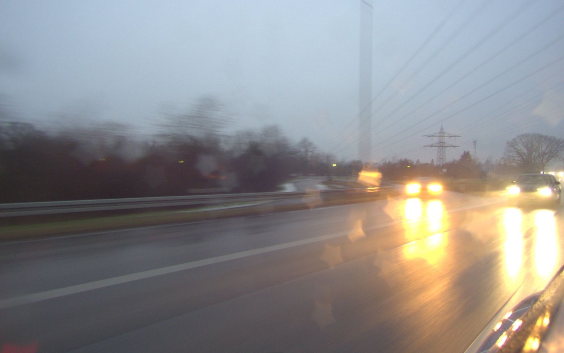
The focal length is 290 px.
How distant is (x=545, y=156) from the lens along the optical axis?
571 inches

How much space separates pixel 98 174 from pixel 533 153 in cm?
2239

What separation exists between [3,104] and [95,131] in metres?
4.33

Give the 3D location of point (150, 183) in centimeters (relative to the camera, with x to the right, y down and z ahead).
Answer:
(-785, 62, 1794)

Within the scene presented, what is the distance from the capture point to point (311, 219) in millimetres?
9871

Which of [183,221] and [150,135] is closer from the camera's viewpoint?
[183,221]

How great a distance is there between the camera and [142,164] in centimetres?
2093

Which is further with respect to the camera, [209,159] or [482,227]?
[209,159]

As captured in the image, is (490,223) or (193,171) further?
(193,171)

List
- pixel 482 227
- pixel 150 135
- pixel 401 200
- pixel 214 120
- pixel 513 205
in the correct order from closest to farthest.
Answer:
pixel 482 227 → pixel 513 205 → pixel 401 200 → pixel 150 135 → pixel 214 120

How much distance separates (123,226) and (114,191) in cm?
858

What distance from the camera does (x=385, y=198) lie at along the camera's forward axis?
1882cm

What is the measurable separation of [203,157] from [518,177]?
63.9 ft

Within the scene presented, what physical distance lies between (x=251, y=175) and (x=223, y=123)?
5.88m

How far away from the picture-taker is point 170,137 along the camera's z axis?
27143mm

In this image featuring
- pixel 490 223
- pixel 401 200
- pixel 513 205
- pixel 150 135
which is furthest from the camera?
pixel 150 135

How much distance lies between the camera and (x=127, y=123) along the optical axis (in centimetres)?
1852

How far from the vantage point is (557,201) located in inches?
571

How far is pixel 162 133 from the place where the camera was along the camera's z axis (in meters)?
26.6

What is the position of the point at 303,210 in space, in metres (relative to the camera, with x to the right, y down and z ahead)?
(1.07, 1.52, 12.18)

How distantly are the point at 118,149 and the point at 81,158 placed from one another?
3.41 m

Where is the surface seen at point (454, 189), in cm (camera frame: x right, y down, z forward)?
(1731, 154, 2857)

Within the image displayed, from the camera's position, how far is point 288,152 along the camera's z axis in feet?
176
